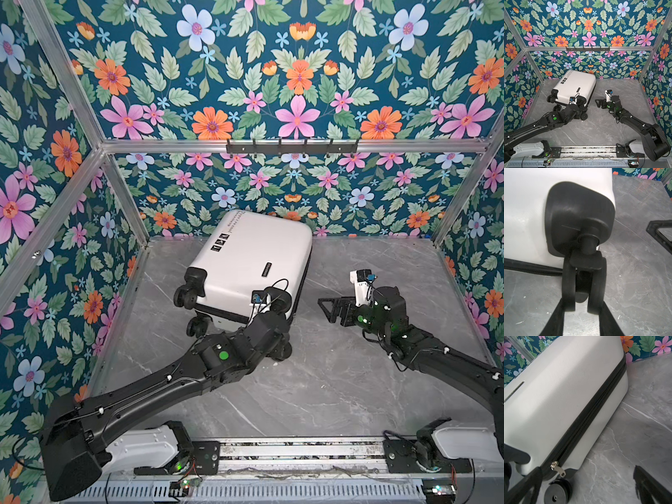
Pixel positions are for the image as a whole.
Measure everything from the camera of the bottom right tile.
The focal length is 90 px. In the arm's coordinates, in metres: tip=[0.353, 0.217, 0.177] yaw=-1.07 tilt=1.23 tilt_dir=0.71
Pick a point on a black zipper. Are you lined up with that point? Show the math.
Black zipper: pixel (592, 411)
Going straight down, the gripper lands at: (626, 487)
Error right in the image ≈ -0.014 m
Error up in the image ≈ 0.123 m
Image right, in the arm's axes = (cos(yaw), sin(yaw)) = (cos(-1.07), sin(-1.07)) = (0.480, -0.877)
Image up, in the arm's axes = (-sin(yaw), cos(yaw)) = (0.877, 0.480)
Move = error right * image right + error up * image up = -0.014 * (0.480, -0.877) + 0.123 * (0.877, 0.480) = (0.101, 0.071) m
New position = tip + move = (0.353, 0.217) + (0.101, 0.071) = (0.454, 0.288) m
Length of the move = sqrt(0.101^2 + 0.071^2) = 0.123 m
Lined up (within 0.02 m)? 0.123 >= 0.02, so no
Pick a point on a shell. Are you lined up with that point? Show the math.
Shell: pixel (548, 401)
Going straight down, the gripper lands at: (626, 487)
Error right in the image ≈ -0.045 m
Error up in the image ≈ 0.090 m
Image right, in the arm's axes = (cos(yaw), sin(yaw)) = (cos(-1.07), sin(-1.07)) = (0.480, -0.877)
Image up, in the arm's axes = (-sin(yaw), cos(yaw)) = (0.877, 0.480)
Move = error right * image right + error up * image up = -0.045 * (0.480, -0.877) + 0.090 * (0.877, 0.480) = (0.057, 0.083) m
New position = tip + move = (0.353, 0.217) + (0.057, 0.083) = (0.410, 0.300) m
Length of the move = sqrt(0.057^2 + 0.083^2) = 0.101 m
Lined up (within 0.02 m)? 0.101 >= 0.02, so no
